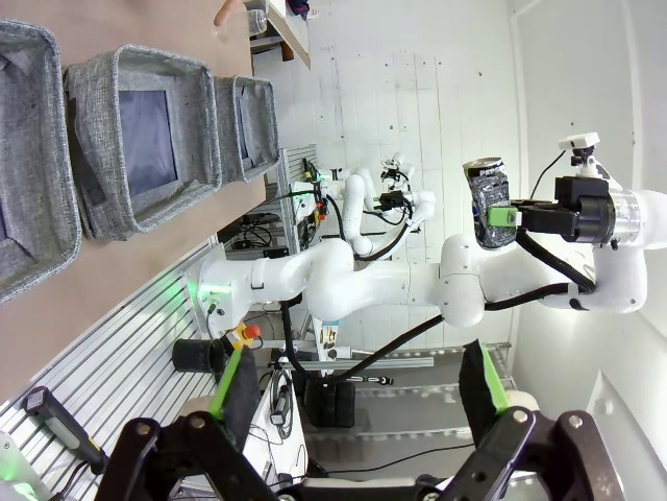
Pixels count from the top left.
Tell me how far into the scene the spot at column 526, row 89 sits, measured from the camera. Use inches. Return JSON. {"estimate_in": 116.3}
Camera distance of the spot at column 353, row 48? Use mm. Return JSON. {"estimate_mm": 3186}
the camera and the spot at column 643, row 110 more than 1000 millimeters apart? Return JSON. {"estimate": true}
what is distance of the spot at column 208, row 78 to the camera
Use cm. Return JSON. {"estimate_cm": 56.2}
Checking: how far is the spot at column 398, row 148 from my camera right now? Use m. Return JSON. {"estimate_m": 3.447}
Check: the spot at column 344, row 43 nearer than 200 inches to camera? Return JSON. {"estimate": true}
